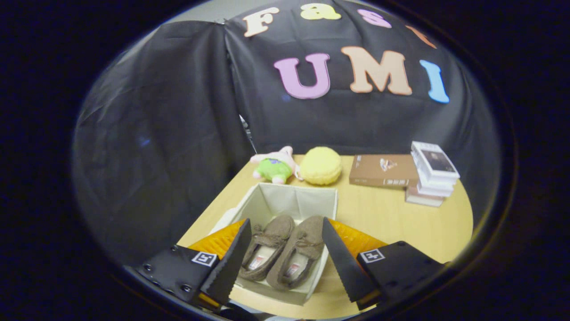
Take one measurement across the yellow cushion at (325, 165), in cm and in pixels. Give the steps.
Physical size: about 14.8 cm
Edges: (299, 165), (341, 165)
Size in the image = 341 - 299 = 42 px
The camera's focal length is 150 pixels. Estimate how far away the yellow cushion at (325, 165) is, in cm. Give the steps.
Distance = focal length * physical size / size in the image = 150 * 14.8 / 42 = 52.9 cm
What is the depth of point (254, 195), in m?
0.34
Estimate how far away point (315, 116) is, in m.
0.78
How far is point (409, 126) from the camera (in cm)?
57.3
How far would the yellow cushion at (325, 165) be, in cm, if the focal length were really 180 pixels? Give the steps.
Distance = focal length * physical size / size in the image = 180 * 14.8 / 42 = 63.4 cm
